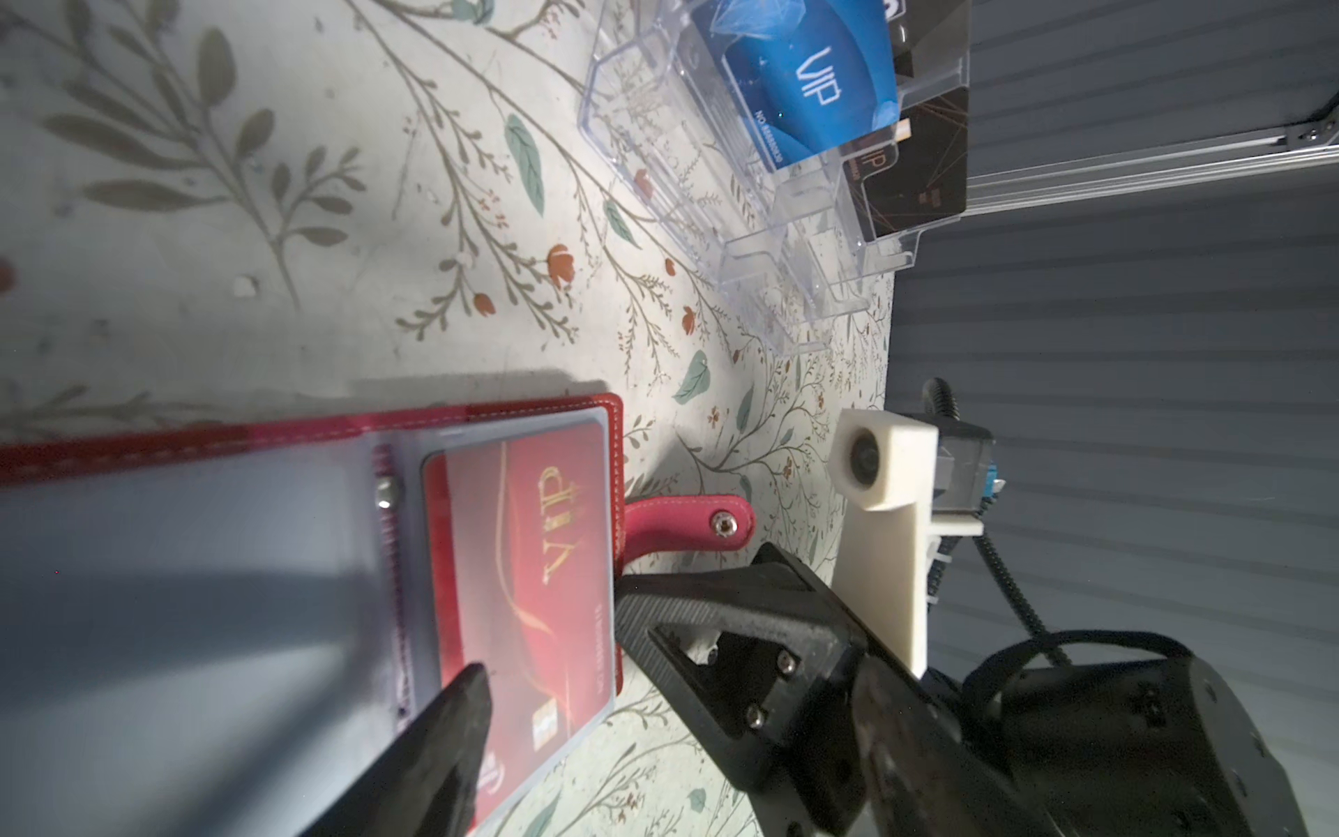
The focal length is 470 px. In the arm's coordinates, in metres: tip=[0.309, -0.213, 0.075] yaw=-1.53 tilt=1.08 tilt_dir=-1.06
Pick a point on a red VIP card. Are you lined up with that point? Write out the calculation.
Red VIP card: pixel (518, 495)
Going straight down, the gripper lands at: (522, 629)
Offset right in the image: about -0.001 m
Offset up in the image: about 0.032 m
Image right, in the arm's axes = (cos(yaw), sin(yaw)) = (cos(-1.53), sin(-1.53)) = (0.041, -0.999)
Image up, in the arm's axes = (-sin(yaw), cos(yaw)) = (0.999, 0.041)
Move = offset right * image right + offset up * image up = -0.001 * (0.041, -0.999) + 0.032 * (0.999, 0.041) = (0.032, 0.002) m
New position = tip + move = (0.309, -0.213) + (0.032, 0.002) = (0.341, -0.211) m
Length of the move = sqrt(0.032^2 + 0.002^2) = 0.032 m
Lined up (within 0.02 m)? 0.032 >= 0.02, so no
